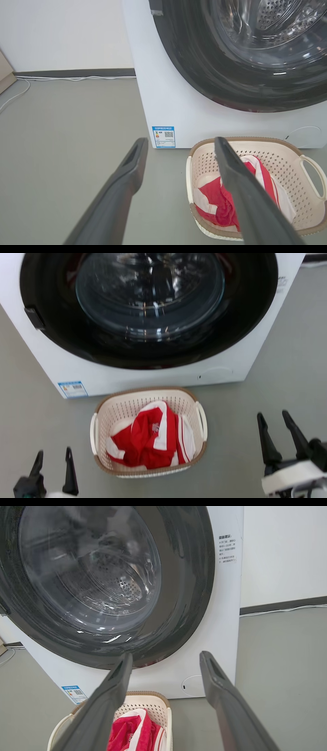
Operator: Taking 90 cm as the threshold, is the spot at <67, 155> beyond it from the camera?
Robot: No.
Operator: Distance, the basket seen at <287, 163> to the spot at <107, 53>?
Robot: Around 83.8 cm.
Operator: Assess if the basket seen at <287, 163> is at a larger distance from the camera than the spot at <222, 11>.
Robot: Yes.
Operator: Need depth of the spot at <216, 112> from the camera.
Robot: Close to 42.0 cm.
